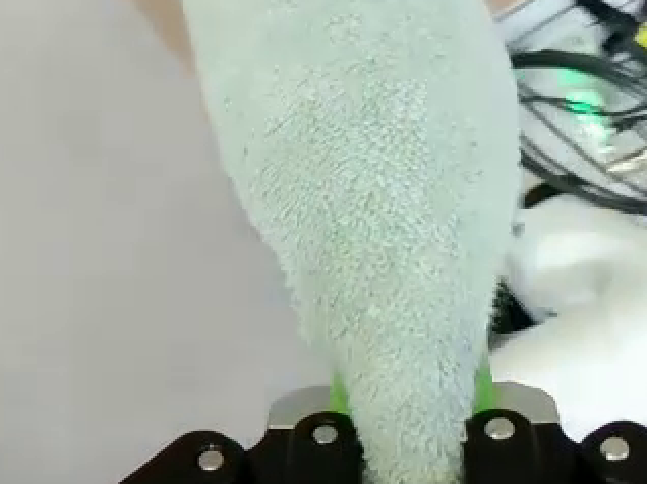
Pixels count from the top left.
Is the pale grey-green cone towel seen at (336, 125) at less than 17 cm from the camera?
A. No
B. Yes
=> B
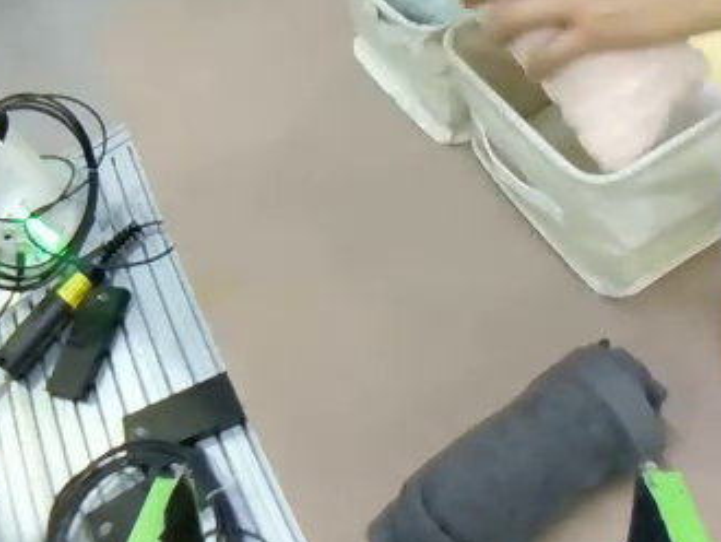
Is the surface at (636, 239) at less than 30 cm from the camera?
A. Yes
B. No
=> B
